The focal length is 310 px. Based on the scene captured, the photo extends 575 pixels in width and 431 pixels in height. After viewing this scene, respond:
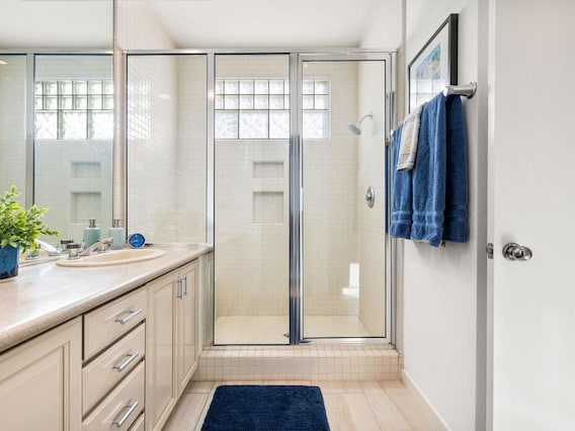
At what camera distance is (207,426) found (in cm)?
158

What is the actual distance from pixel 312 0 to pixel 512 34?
5.58 feet

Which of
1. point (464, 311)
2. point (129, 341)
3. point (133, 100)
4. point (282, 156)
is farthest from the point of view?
point (282, 156)

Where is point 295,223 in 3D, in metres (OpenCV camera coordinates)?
(0.06, 0.06, 2.34)

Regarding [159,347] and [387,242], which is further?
[387,242]

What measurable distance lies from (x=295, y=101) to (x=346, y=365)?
6.22 feet

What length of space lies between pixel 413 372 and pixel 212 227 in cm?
164

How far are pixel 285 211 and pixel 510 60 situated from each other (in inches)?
72.9

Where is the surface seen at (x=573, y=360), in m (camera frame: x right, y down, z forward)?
(1.00, 0.51, 1.09)

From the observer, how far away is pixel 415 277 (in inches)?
73.2

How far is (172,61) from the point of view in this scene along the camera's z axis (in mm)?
2330

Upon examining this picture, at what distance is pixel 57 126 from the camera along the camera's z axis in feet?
5.23

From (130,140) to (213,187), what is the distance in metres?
0.68

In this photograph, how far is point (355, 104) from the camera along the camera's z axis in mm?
2529

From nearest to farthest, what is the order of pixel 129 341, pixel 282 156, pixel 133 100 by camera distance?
pixel 129 341 → pixel 133 100 → pixel 282 156

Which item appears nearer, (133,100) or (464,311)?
(464,311)

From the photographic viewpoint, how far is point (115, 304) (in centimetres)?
101

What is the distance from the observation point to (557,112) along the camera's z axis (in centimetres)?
107

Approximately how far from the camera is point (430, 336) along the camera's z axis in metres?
1.65

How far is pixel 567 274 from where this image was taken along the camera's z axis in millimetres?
1086

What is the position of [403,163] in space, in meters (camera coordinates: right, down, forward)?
(0.60, -0.27, 1.61)

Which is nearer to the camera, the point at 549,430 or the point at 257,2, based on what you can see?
the point at 549,430

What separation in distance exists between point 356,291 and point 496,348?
149 cm
